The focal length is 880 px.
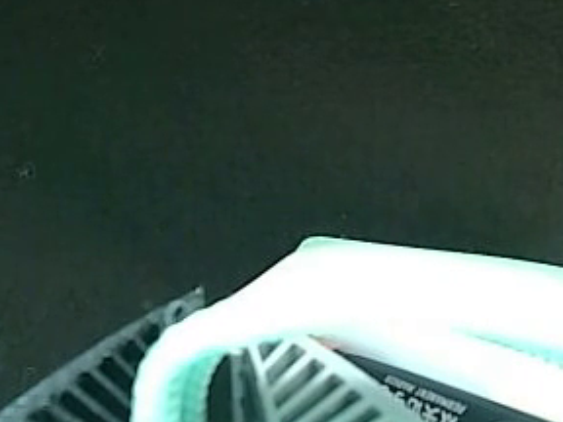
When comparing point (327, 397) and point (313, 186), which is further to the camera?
point (313, 186)

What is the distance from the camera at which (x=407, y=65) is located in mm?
298

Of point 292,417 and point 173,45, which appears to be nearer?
point 292,417

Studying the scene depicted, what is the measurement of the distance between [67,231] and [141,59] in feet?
0.201

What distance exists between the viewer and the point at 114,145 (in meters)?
0.281

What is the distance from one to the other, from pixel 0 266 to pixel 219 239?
0.218 feet

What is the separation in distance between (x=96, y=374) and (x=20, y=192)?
174mm

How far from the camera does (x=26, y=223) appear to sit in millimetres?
272

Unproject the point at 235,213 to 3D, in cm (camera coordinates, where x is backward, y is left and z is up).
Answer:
(-28.0, 1.5, -0.1)

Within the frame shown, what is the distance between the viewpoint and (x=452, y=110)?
296 mm

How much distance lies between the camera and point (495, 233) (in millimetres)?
288

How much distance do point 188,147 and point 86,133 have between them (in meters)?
0.032

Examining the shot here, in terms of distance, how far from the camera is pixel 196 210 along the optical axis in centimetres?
27.9

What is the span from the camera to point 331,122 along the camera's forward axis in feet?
0.952

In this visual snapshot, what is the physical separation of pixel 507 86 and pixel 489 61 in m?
0.011

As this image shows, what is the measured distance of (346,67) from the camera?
0.295 m

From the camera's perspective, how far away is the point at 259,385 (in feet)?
0.361

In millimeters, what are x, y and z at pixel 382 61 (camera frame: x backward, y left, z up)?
(-297, -34, 51)

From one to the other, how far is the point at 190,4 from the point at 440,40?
8.6cm

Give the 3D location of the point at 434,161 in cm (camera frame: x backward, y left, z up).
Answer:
(-29.1, -5.1, 1.7)
